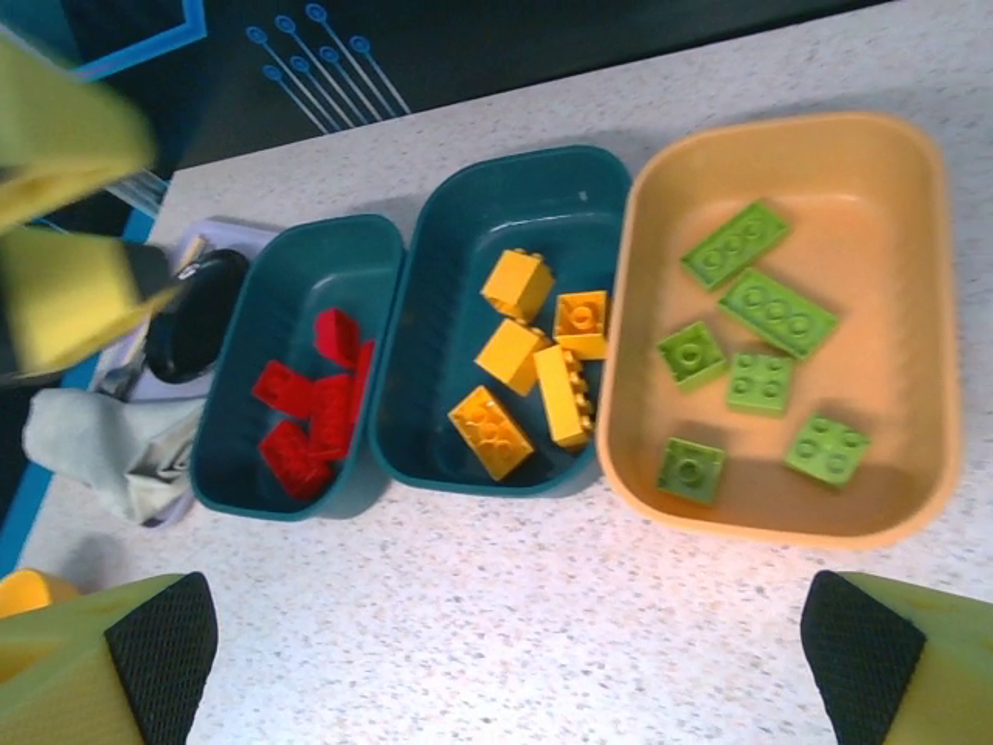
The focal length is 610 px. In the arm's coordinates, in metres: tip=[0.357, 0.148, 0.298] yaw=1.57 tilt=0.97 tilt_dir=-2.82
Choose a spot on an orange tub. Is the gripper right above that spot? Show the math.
Orange tub: pixel (885, 233)
Going straight down, the gripper lands at: (725, 644)
Error right in the picture ≈ 0.129 m
Error up in the picture ≈ 0.226 m
Picture right, in the arm's axes = (cos(yaw), sin(yaw)) = (cos(1.57), sin(1.57)) = (0.001, 1.000)
Picture up, in the arm's axes = (-sin(yaw), cos(yaw)) = (-1.000, 0.001)
Move = error right * picture right + error up * picture up = 0.129 * (0.001, 1.000) + 0.226 * (-1.000, 0.001) = (-0.226, 0.129) m
New position = tip + move = (0.357, 0.148) + (-0.226, 0.129) = (0.131, 0.277) m
Length of the move = sqrt((-0.226)^2 + 0.129^2) = 0.260 m
Lined up (within 0.02 m)? 0.260 >= 0.02, so no
